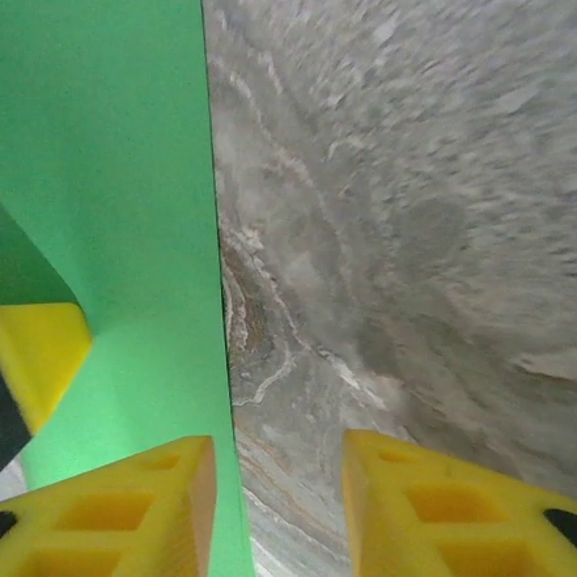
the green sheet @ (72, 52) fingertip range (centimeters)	11
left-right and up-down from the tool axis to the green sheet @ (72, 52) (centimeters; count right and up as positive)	(-5, 7)
